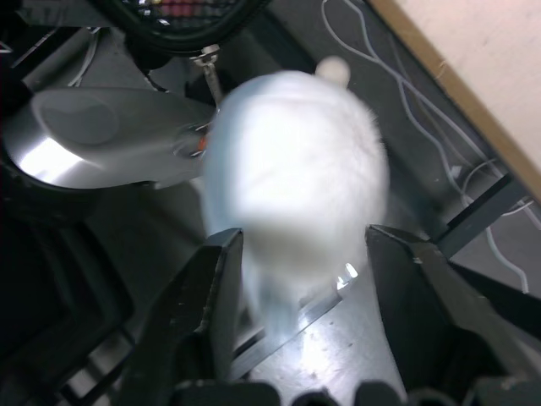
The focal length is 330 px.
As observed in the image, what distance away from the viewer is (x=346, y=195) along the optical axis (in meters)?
0.12

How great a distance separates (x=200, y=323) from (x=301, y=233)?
0.06 metres

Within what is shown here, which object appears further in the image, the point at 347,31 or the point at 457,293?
the point at 347,31

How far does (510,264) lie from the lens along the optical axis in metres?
0.83

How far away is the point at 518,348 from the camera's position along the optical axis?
61 millimetres

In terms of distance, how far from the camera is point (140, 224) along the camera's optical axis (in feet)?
2.91

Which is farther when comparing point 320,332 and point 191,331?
point 320,332

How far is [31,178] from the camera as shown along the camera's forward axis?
29.5 cm

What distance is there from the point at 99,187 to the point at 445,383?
323 millimetres

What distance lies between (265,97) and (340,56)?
0.82 metres

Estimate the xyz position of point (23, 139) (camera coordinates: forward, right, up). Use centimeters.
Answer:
(26.8, -19.7, 5.1)

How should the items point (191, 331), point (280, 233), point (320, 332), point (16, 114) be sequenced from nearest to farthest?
point (191, 331) → point (280, 233) → point (16, 114) → point (320, 332)

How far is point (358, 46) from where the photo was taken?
2.776ft

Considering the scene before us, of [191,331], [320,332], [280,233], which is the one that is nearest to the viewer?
[191,331]

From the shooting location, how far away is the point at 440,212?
848 millimetres

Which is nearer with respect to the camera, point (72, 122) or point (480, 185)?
point (72, 122)

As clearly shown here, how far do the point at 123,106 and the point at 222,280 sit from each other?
31.8 cm

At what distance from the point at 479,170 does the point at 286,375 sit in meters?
0.72

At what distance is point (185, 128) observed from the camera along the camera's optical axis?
40.1 cm

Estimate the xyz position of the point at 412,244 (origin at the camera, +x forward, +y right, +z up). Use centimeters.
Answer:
(8.0, 3.5, -1.0)

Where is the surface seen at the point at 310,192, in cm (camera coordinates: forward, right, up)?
(11.0, 1.5, 0.3)

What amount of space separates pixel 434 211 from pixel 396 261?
86.4cm

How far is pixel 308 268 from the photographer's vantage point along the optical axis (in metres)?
0.11
